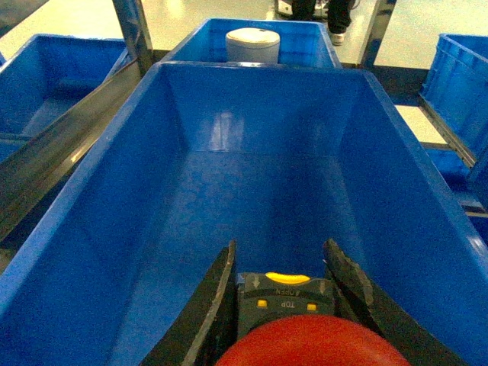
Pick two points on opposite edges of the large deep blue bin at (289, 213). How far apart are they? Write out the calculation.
True size ≈ 34.9 cm
Edge pixels: (46, 213), (463, 213)
Size in pixels = 463 - 46 = 417 px
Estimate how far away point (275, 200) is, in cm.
51.6
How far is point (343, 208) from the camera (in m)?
0.505
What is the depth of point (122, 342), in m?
0.340
